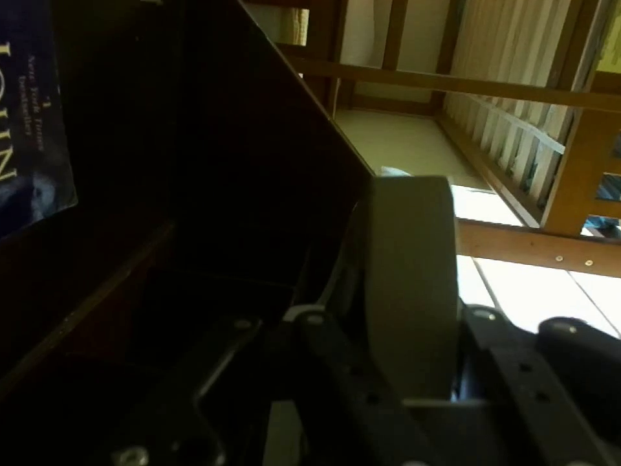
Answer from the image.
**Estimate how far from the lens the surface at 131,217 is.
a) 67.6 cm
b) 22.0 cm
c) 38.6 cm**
c

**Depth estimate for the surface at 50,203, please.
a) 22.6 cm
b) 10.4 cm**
a

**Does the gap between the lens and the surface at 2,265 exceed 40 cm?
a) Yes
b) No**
b

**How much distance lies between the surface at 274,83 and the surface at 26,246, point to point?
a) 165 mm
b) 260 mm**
b

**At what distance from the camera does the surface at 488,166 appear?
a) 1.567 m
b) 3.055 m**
a

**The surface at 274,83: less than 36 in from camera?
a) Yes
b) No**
a

